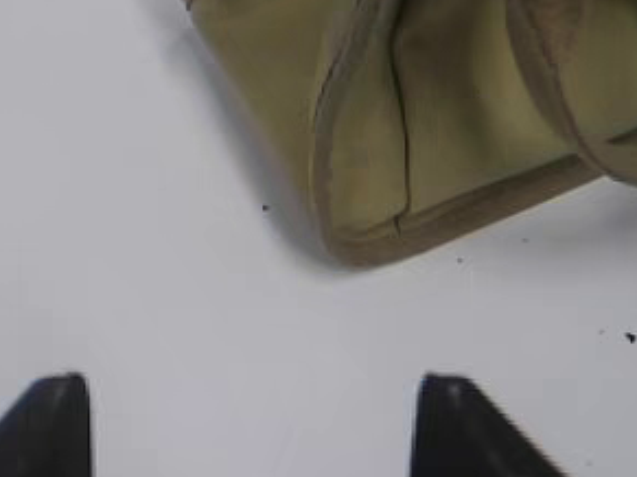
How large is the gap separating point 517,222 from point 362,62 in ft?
0.416

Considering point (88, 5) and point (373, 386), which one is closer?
point (373, 386)

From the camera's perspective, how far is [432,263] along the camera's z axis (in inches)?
16.34

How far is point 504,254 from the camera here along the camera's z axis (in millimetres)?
420

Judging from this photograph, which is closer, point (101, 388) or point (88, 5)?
point (101, 388)

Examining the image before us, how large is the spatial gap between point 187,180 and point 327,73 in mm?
109

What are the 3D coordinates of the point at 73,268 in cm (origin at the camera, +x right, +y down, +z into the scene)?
(-9.2, 1.1, 39.9)

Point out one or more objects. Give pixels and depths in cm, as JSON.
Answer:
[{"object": "bag", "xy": [513, 7], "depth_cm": 30.7}]

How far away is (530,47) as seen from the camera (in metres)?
0.316

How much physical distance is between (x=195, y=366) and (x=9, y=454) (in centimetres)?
28.8

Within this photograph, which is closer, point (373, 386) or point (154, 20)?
point (373, 386)

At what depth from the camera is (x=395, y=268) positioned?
0.412 meters

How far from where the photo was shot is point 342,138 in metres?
0.356

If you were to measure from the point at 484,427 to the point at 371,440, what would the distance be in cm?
27.1

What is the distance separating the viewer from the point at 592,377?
1.296ft

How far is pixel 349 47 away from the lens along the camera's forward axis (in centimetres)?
31.8

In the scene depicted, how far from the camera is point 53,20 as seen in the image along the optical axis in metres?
0.465

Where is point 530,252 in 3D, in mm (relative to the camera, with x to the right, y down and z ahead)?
(81, 5, 421)
